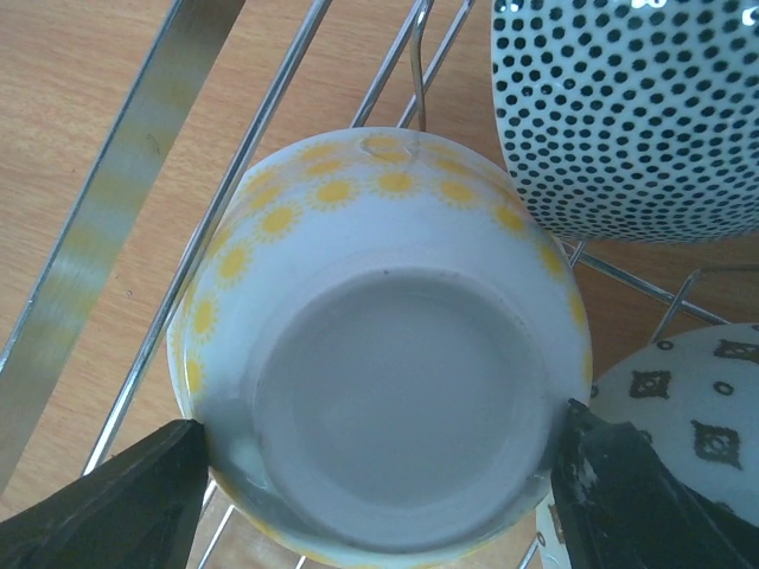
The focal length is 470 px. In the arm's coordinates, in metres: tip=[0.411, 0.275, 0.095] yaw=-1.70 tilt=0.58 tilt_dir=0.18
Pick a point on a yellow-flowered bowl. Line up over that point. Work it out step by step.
Yellow-flowered bowl: at (381, 343)
Where the gripper would land: (379, 446)
Gap right in the image: about 0.002 m
Gap up in the image: about 0.021 m
Image right, in the arm's axes = (cos(yaw), sin(yaw)) = (cos(-1.70), sin(-1.70)) = (-0.129, -0.992)
Image up, in the arm's axes = (-sin(yaw), cos(yaw)) = (0.992, -0.129)
Move = gap right * image right + gap up * image up = 0.002 * (-0.129, -0.992) + 0.021 * (0.992, -0.129) = (0.021, -0.005) m
New position = tip + move = (0.411, 0.275) + (0.021, -0.005) = (0.432, 0.270) m
Length of the move = sqrt(0.021^2 + (-0.005)^2) = 0.022 m
Lined up already (within 0.02 m)? 0.022 >= 0.02, so no
